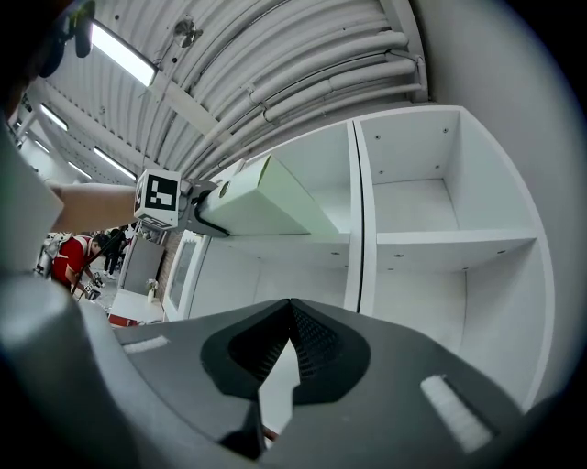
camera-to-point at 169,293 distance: 418 mm
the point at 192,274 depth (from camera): 333 mm
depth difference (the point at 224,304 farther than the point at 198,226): 155 mm
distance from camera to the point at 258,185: 137 mm
